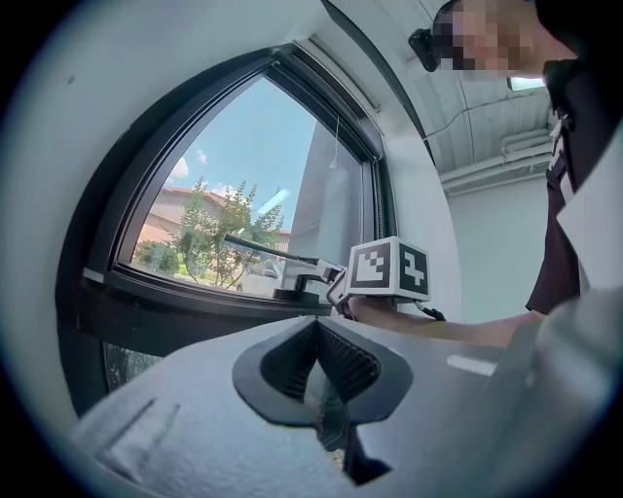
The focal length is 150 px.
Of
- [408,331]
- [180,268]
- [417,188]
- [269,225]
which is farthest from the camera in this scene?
[417,188]

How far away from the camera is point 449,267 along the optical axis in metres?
0.399

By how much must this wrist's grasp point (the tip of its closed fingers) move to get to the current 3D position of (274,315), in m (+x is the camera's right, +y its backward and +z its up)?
(-0.076, -0.117, -0.064)

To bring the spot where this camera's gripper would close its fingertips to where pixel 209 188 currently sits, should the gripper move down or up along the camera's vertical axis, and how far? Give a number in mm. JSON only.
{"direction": "up", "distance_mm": 188}

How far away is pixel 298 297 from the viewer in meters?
0.298

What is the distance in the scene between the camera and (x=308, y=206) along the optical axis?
0.498 m

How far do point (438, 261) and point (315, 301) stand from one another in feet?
1.498

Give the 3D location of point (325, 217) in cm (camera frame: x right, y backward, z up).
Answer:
(4.2, -55.4, 10.8)

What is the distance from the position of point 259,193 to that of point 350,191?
0.478 meters

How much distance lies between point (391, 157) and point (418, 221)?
44.5 cm

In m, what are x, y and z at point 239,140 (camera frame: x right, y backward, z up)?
(-0.209, -0.334, 0.295)

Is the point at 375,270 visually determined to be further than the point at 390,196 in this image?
No

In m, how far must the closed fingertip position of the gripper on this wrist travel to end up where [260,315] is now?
0.150

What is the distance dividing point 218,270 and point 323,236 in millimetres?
361

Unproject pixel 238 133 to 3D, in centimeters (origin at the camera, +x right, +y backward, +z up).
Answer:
(-21.4, -33.0, 31.8)

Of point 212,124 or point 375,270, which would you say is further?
point 212,124

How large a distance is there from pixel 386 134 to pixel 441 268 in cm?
88.8

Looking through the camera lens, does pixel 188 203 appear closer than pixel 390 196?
Yes

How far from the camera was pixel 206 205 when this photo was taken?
28.7 cm

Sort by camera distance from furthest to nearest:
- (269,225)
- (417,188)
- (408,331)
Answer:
1. (417,188)
2. (269,225)
3. (408,331)

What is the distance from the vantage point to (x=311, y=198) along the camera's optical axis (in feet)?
1.673

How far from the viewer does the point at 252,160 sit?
0.364 m

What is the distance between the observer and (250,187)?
1.185ft

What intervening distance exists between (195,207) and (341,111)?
664mm

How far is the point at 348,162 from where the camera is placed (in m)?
0.693

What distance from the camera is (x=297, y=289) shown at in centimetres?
30.7

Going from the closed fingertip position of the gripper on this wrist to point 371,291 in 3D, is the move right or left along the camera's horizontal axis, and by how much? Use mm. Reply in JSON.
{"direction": "right", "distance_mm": 52}
